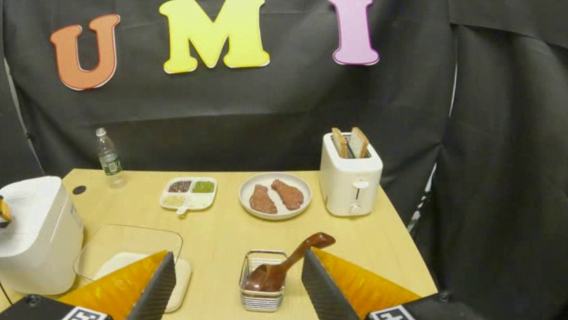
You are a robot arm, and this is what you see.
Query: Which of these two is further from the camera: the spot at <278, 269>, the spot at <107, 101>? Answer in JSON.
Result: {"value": "spot at <107, 101>"}
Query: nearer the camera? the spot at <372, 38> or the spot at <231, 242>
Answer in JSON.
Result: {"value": "spot at <231, 242>"}
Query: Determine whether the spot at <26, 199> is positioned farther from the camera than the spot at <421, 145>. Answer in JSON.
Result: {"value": false}
